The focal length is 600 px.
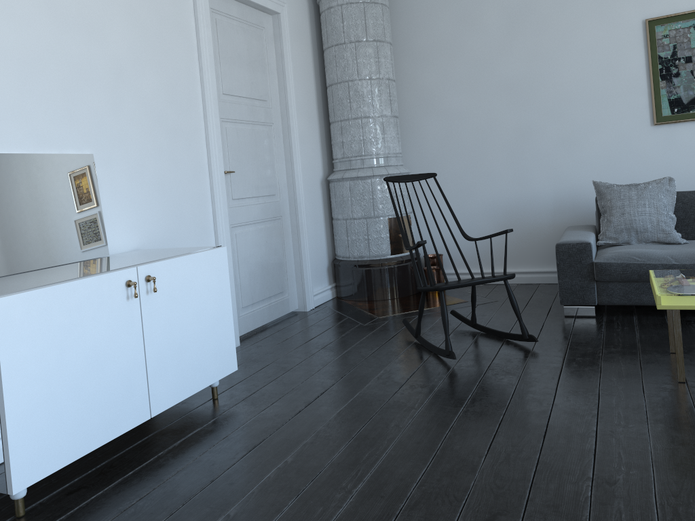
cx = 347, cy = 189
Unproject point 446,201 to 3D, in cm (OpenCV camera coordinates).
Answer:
(64, 8, 387)

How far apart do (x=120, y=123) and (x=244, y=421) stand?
1622 mm

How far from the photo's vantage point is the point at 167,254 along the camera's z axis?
6573mm

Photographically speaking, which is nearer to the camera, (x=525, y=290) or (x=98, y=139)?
(x=98, y=139)

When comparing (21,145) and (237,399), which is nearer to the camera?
(21,145)

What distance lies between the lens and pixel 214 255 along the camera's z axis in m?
2.84

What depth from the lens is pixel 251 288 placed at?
4.17 metres

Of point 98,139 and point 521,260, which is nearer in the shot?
point 98,139

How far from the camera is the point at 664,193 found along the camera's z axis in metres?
4.12

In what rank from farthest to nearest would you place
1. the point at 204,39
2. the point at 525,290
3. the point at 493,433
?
the point at 525,290 → the point at 204,39 → the point at 493,433

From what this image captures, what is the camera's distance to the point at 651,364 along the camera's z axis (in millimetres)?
2835

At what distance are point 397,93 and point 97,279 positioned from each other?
3716mm

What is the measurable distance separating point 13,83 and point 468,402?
7.85 ft

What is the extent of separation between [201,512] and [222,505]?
7 centimetres

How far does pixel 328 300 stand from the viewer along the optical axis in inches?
199

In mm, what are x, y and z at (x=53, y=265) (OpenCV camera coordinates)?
(-1291, 335, 2621)

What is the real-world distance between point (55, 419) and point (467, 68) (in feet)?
13.7

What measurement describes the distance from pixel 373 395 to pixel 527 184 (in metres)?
2.82

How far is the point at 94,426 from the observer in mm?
2143

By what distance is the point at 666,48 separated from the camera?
4.54 meters

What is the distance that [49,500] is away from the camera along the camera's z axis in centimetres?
204

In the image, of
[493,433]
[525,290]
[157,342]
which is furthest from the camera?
[525,290]

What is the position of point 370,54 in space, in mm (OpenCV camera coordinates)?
(193, -1113, 4938)
